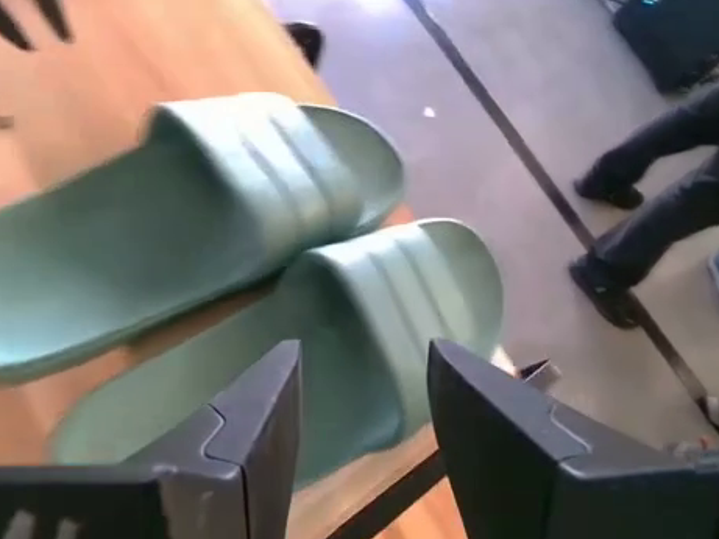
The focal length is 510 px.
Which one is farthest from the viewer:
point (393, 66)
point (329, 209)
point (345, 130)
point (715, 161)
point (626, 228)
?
point (393, 66)

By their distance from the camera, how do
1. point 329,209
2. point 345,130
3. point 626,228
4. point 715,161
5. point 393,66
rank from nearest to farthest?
1. point 329,209
2. point 345,130
3. point 715,161
4. point 626,228
5. point 393,66

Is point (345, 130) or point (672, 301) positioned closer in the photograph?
point (345, 130)

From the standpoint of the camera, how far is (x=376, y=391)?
26.0cm

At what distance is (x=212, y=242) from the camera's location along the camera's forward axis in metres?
0.256

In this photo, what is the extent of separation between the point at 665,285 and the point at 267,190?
1899 mm

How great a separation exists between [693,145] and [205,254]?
63.73 inches

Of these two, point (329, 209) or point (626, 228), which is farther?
point (626, 228)

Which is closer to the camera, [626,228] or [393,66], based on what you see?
[626,228]

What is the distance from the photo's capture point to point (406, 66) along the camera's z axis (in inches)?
70.02

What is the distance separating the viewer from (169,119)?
261 mm

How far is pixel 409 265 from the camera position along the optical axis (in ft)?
0.809

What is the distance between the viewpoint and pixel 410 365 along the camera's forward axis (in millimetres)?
224

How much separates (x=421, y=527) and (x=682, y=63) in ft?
8.033

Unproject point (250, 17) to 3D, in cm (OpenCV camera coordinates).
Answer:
(-12.3, -28.2, 55.9)

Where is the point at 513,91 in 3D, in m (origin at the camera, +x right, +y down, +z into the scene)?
(0.570, -0.665, 1.935)

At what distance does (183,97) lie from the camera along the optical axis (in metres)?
0.486

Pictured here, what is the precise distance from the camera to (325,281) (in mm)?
272

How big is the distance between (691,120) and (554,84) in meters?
0.694

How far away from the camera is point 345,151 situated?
0.299m

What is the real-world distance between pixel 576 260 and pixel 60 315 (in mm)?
1698

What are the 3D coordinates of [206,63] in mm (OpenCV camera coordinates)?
(-159, -214, 513)

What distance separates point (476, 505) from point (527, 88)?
211.8 cm
